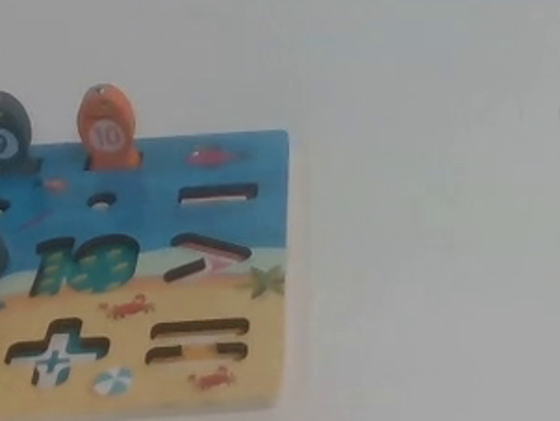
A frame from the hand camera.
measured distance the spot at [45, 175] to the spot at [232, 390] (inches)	6.0
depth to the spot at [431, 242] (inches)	16.6
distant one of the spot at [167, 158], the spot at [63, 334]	spot at [167, 158]
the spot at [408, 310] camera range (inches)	15.3
